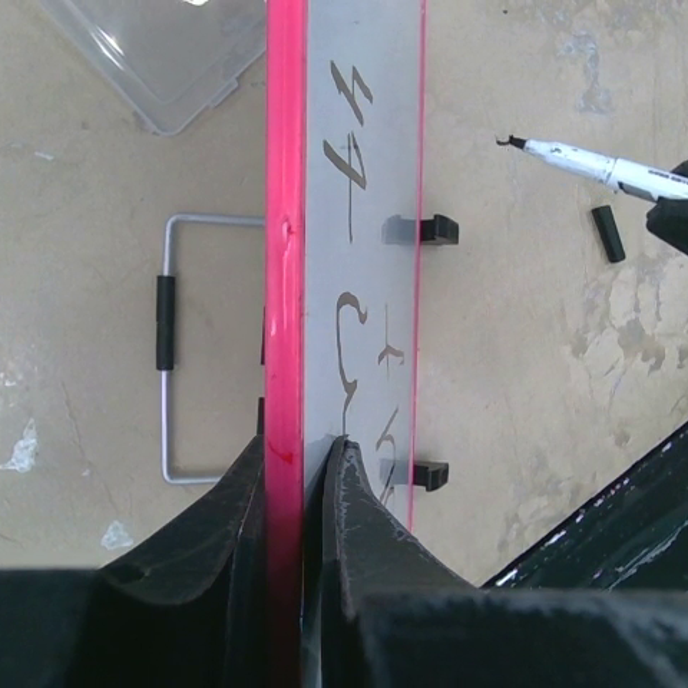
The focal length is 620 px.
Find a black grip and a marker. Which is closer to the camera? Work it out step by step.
Black grip: at (162, 278), depth ≈ 34.1 cm
Marker: at (618, 172), depth ≈ 19.7 cm
Depths: 19.7 < 34.1
Answer: marker
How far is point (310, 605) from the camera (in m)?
0.11
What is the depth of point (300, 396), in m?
0.11
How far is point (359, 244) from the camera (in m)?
0.16
